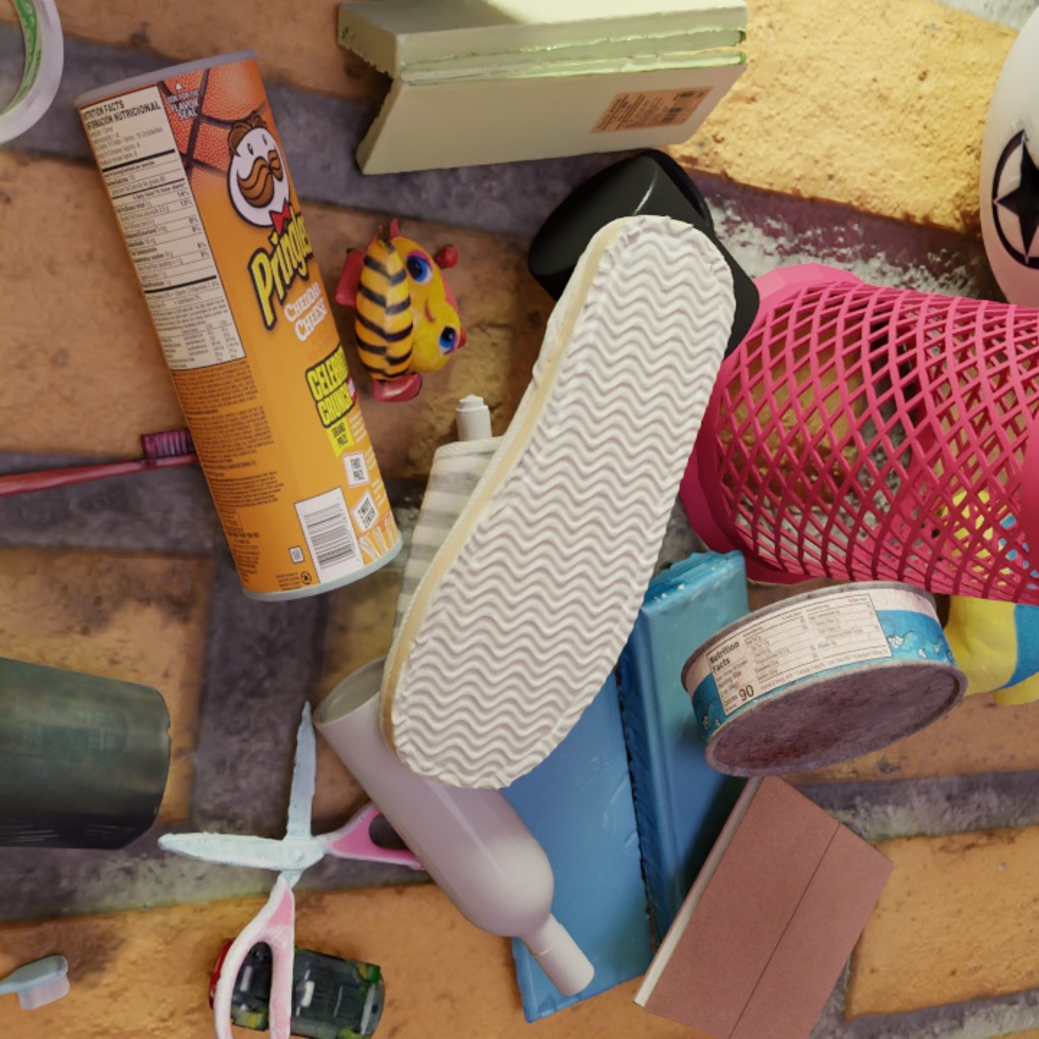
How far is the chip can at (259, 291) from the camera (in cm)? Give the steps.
Edge pixels: (162, 68), (328, 592)
Actual size parallel to the image plane ≈ 23.2 cm
Size in pixels = √((328 − 162)² + (592 − 68)²) = 550 px
Focal length ≈ 1320 px
Distance = focal length × actual size / size in pixels = 1320 × 23.2 / 550 = 55.7 cm
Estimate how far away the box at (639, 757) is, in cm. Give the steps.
Edge pixels: (744, 562), (520, 995)
Actual size parallel to the image plane ≈ 26.3 cm
Size in pixels = √((744 − 520)² + (995 − 562)²) = 488 px
Distance = focal length × actual size / size in pixels = 1320 × 26.3 / 488 = 71.1 cm
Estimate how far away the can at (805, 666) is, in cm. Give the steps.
Edge pixels: (695, 717), (944, 634)
Actual size parallel to the image plane ≈ 12.9 cm
Size in pixels = √((944 − 695)² + (717 − 634)²) = 262 px
Distance = focal length × actual size / size in pixels = 1320 × 12.9 / 262 = 65.0 cm
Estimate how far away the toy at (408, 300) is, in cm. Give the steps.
Edge pixels: (397, 220), (397, 402)
Actual size parallel to the image plane ≈ 8.1 cm
Size in pixels = 402 − 220 = 182 px
Distance = focal length × actual size / size in pixels = 1320 × 8.1 / 182 = 58.7 cm
